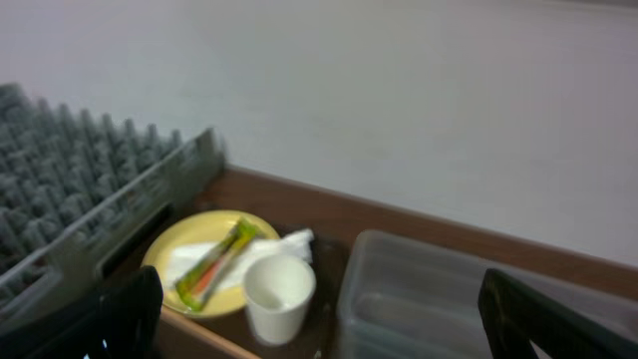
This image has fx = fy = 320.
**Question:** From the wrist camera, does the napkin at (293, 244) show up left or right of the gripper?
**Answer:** Left

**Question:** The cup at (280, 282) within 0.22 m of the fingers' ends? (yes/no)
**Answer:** No

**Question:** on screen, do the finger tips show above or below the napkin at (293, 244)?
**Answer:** Below

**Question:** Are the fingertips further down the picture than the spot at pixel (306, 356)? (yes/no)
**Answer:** No

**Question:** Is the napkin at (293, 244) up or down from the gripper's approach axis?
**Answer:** Down

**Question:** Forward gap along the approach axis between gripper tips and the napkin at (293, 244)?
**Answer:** Roughly 0.312 m

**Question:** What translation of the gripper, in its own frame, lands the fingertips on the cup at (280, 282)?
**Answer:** Left 0.044 m; down 0.204 m; forward 0.228 m

